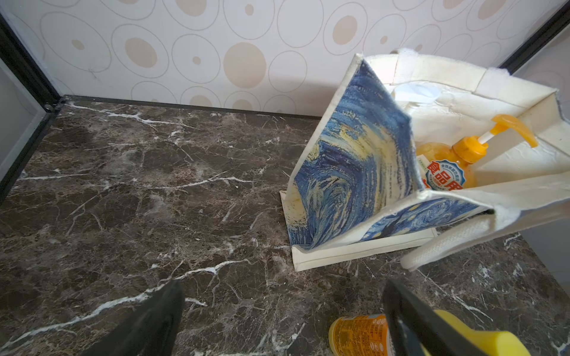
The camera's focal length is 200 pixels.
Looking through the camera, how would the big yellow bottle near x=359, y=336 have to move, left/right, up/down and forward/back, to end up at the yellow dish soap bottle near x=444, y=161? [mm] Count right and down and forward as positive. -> +150, -201, +60
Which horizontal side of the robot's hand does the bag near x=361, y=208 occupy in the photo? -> right
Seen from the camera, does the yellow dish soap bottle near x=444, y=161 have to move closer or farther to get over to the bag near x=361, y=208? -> closer
